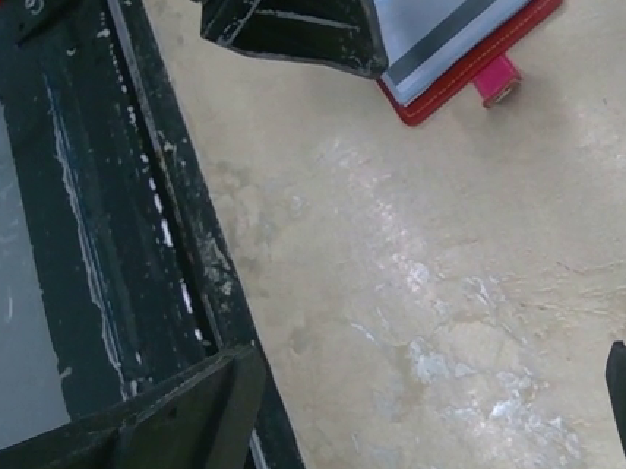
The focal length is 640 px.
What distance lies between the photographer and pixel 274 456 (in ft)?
1.17

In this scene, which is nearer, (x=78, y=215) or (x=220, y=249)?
(x=220, y=249)

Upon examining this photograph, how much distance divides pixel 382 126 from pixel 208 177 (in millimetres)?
123

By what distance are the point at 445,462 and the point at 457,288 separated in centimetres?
8.3

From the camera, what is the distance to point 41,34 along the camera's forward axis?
0.52 m

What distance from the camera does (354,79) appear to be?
36.1 centimetres

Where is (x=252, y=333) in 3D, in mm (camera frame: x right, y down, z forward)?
(-32, 57, 377)

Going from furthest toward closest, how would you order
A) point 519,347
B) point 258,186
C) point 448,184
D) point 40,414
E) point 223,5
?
point 40,414
point 258,186
point 448,184
point 519,347
point 223,5

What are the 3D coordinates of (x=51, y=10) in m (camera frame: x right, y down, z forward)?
(-0.189, -0.166, 0.510)

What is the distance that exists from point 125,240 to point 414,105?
216 millimetres

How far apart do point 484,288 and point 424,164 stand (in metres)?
0.07

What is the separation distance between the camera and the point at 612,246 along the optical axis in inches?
10.53

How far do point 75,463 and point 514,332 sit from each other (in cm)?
23.7

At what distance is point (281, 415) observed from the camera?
35.7 cm

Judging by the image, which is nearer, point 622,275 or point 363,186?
point 622,275

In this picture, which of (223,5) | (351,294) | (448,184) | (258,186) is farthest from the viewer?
(258,186)

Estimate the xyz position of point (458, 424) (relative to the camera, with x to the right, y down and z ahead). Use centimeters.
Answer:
(7.0, 9.1, 29.8)

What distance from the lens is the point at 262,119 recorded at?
0.40 metres

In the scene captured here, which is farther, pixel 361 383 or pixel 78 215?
pixel 78 215

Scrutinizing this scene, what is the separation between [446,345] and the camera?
0.31 m

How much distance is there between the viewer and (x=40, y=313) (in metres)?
0.47

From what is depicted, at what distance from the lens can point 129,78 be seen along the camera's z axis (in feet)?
1.54

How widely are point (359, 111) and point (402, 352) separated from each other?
135mm
